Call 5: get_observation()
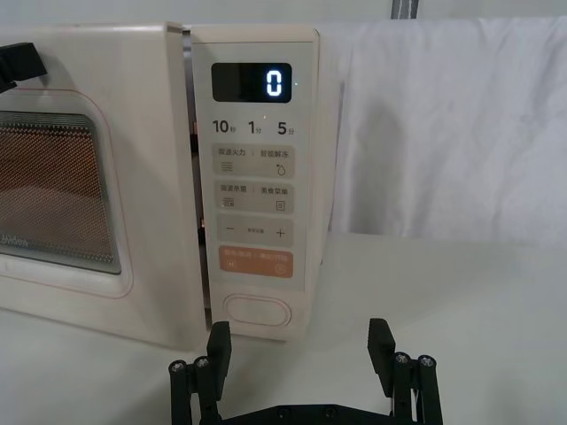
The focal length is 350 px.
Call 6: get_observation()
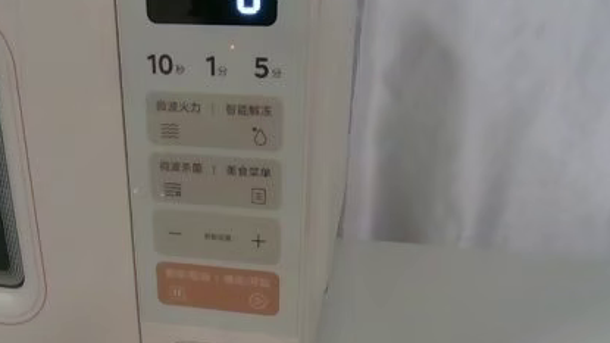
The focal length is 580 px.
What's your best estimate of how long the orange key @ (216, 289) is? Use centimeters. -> Around 5.8cm long.
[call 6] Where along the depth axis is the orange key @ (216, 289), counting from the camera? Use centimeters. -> It's about 27.2cm away.
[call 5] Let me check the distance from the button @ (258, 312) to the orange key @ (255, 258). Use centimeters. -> I'd say 5.1cm.
